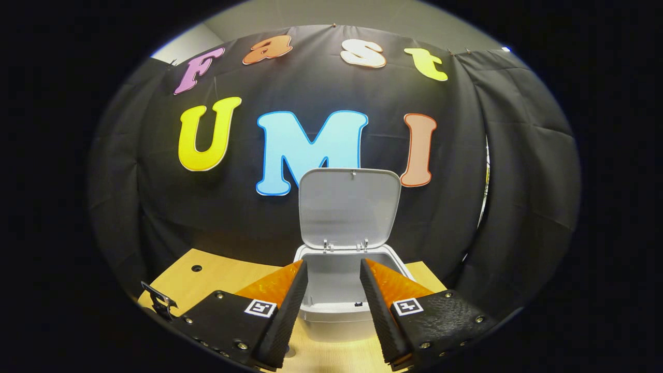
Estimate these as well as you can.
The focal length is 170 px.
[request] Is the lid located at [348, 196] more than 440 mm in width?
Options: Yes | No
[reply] No
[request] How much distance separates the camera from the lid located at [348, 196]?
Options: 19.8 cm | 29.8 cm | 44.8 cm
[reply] 29.8 cm
